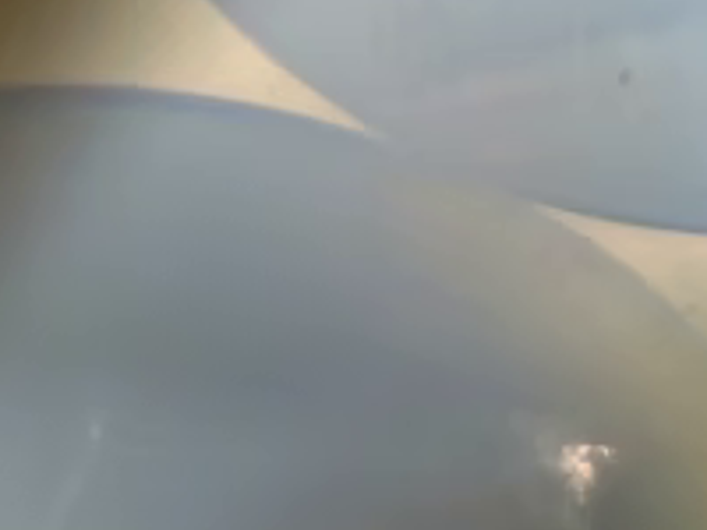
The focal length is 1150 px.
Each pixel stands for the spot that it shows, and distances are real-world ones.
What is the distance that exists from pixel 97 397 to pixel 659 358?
34 millimetres

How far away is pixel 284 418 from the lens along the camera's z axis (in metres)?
0.070

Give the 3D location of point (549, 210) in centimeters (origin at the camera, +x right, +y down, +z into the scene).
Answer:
(1.1, -0.3, 6.3)

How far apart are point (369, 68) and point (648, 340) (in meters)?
0.023

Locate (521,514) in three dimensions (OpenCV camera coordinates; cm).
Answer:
(1.1, 1.6, 7.3)

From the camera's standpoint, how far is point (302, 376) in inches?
2.71

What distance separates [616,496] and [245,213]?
3.0 centimetres

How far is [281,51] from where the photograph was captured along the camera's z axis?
5.9 centimetres

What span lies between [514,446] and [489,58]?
0.025 metres

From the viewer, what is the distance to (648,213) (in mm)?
63

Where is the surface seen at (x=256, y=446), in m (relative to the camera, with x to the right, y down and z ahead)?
(-0.006, 0.011, 0.071)

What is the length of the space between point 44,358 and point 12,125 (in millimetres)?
15

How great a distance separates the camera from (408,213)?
0.209 ft

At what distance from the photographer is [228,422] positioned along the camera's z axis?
70 millimetres

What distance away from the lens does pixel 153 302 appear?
0.219ft

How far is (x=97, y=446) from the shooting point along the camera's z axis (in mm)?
71

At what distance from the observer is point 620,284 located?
0.065 m
